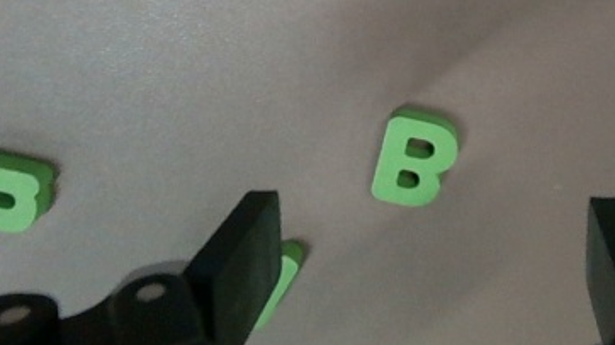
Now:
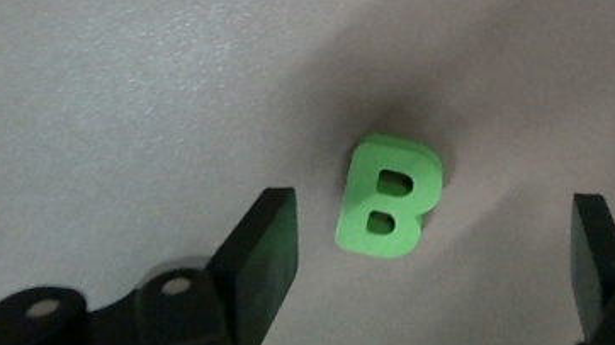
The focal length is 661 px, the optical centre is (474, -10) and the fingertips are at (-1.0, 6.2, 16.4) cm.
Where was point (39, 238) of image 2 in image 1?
[132, 187]
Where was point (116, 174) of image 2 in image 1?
[194, 137]
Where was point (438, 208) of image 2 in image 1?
[455, 167]
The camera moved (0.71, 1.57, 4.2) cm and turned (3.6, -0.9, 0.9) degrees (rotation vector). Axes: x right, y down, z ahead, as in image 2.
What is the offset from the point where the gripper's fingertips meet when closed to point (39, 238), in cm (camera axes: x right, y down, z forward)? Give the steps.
In image 1: (132, 187)
Lens distortion: small
Without the rotation = (132, 187) rotated by (-3.6, 0.9, -0.9) degrees = (141, 237)
Shift in x = 141 - 39 = 102 px
Pixels from centre = 141 - 474 = -333 px
Depth = (focal length * move right - pixels from centre * move ahead) / shift = (661 * 0.71 - (-333) * 4.2) / 102 = (469.31 - (-1398.6)) / 102 = 1867.91 / 102 = 18.3 cm
Right of the camera: about -12.2 cm
Down from the camera: about 7.0 cm
From the fingertips = (right, down, depth) - fingertips = (-12.2, 7.0, 18.3) - (-1.0, 6.2, 16.4) = (-11.2, 0.8, 1.9) cm
Between the fingers? no
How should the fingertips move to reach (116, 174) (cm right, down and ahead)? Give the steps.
In image 1: (194, 137)
Lens distortion: small
Without the rotation = (194, 137) rotated by (-3.6, 0.9, -0.9) degrees = (204, 185)
Shift in x = 204 - 116 = 88 px
Pixels from centre = 204 - 474 = -270 px
Depth = (focal length * move right - pixels from centre * move ahead) / shift = (661 * 0.71 - (-270) * 4.2) / 88 = (469.31 - (-1134)) / 88 = 1603.31 / 88 = 18.2 cm
Right of the camera = (x - centre x) * depth / focal length = (116 - 474) * 18.2 / 661 = -9.9 cm
Down from the camera = (y - centre y) * depth / focal length = (174 - (-10)) * 18.2 / 661 = 5.1 cm
From the fingertips = (right, down, depth) - fingertips = (-9.9, 5.1, 18.2) - (-1.0, 6.2, 16.4) = (-8.9, -1.1, 1.8) cm
Between the fingers? no
